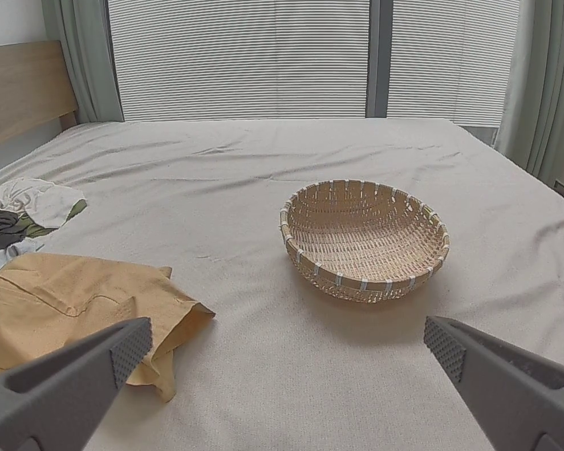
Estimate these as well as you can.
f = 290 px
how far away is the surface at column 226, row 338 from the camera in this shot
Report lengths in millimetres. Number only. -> 389
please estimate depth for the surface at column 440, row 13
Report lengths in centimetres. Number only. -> 103.2
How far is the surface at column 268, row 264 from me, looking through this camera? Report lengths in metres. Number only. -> 0.506
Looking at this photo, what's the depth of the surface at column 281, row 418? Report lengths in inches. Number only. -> 11.8
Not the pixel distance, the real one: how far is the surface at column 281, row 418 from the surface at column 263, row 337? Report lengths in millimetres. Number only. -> 110
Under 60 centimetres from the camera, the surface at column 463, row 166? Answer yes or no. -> No
